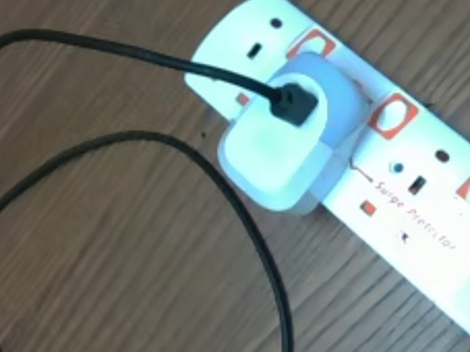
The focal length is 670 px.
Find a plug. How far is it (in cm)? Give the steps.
Location: (290, 137)
Endpoints: (246, 194), (349, 78)
Span in pixels = √((349 - 246)² + (194 - 78)²) = 155 px
Real span ≈ 6.7 cm
Distance = focal length · real span / span in pixels = 670 · 6.7 / 155 = 29.0 cm
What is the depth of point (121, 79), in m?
0.391
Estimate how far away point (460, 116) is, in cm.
32.6
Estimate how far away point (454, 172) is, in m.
0.301
